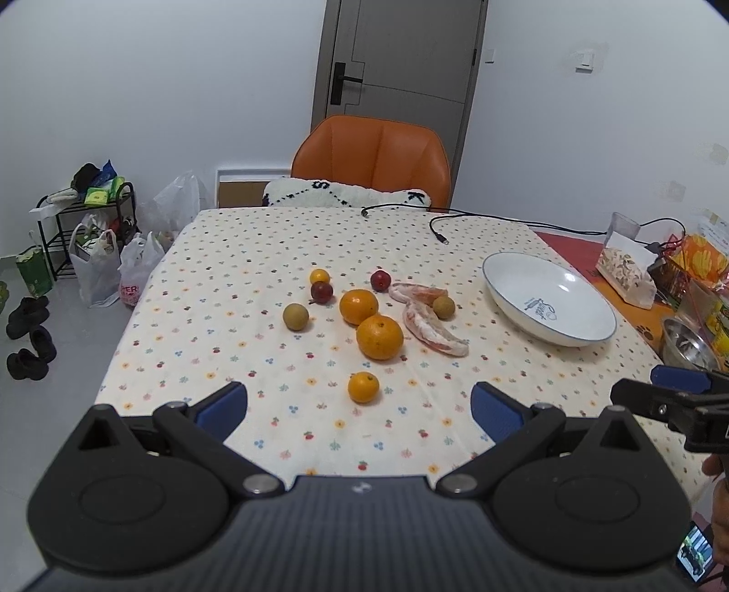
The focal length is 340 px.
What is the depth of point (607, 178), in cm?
89.2
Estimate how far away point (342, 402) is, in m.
0.270
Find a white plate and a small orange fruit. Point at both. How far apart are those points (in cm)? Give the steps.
White plate: pixel (550, 301), depth ≈ 44.4 cm
Small orange fruit: pixel (378, 334), depth ≈ 30.1 cm
Gap across the image ≈ 26.5 cm
Depth gap = 44.4 - 30.1 = 14.3 cm
Distance = sqrt(gap across the image^2 + depth gap^2) = sqrt(26.5^2 + 14.3^2) = 30.1 cm
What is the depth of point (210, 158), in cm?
156.2
